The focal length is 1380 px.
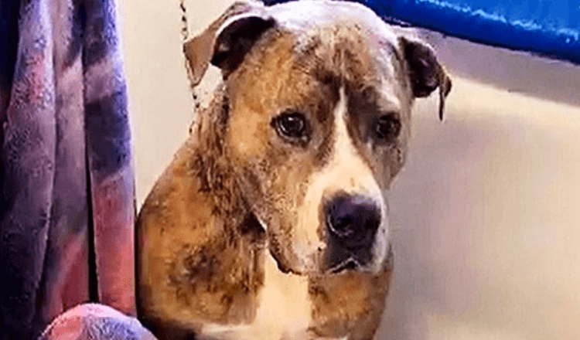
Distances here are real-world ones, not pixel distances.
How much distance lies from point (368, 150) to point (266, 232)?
0.15m

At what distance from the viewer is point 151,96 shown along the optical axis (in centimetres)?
207

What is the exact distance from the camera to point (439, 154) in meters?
1.81

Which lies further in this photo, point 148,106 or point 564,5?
point 148,106

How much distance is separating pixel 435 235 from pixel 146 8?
21.6 inches

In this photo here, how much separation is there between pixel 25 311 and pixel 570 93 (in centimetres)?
72

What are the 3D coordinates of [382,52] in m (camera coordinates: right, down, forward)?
(0.10, -0.13, 1.48)

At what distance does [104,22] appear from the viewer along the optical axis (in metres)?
1.48

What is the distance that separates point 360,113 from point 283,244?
0.52 ft

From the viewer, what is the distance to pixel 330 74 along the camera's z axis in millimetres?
1438

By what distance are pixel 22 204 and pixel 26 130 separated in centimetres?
8

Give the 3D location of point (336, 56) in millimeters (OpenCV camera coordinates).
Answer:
(48, -118, 1447)

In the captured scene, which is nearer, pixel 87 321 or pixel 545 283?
pixel 87 321

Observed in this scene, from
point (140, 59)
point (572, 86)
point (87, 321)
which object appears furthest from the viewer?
point (140, 59)

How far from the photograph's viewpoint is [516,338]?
183 centimetres

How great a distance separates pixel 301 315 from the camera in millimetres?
1570

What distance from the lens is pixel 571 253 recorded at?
1766 millimetres

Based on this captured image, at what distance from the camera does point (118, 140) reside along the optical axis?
1503 millimetres

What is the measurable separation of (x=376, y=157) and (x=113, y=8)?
12.9 inches

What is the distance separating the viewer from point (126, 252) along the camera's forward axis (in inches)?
60.1

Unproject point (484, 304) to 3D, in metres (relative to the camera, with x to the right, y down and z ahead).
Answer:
(0.26, 0.18, 1.84)

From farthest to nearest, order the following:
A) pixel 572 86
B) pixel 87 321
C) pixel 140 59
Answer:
pixel 140 59
pixel 572 86
pixel 87 321

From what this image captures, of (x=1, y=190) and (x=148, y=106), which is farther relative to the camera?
(x=148, y=106)
